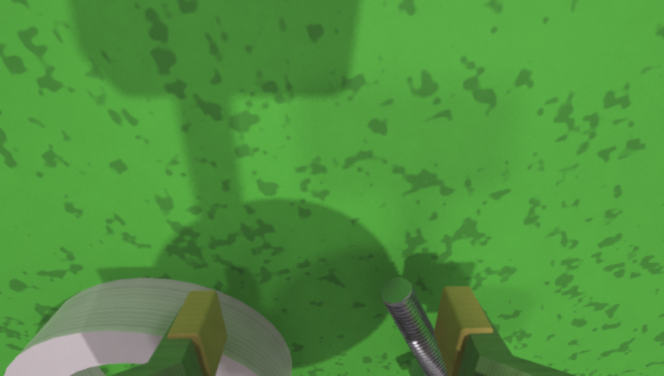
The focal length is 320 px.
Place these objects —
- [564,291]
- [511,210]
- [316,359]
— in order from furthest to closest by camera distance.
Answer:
1. [316,359]
2. [564,291]
3. [511,210]

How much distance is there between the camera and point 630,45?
0.289 feet

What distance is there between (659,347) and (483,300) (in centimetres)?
9.8

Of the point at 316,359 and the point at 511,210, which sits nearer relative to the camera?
the point at 511,210

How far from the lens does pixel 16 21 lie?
0.083 metres

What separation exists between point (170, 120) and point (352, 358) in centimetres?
13.1

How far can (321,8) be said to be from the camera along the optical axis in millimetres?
83

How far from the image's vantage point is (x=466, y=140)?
0.331 ft

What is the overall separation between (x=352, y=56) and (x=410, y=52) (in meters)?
0.016

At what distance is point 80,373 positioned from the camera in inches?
5.63

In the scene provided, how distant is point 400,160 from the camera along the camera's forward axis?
0.104 metres

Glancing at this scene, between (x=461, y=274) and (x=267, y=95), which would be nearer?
(x=267, y=95)

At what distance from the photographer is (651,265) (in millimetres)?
128

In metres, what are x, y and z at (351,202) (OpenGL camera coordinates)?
(0.007, -0.005, -0.112)

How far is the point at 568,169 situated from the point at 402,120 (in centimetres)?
6.0

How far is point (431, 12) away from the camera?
84mm

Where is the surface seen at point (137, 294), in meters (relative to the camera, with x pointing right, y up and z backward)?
(-0.073, -0.040, -0.120)
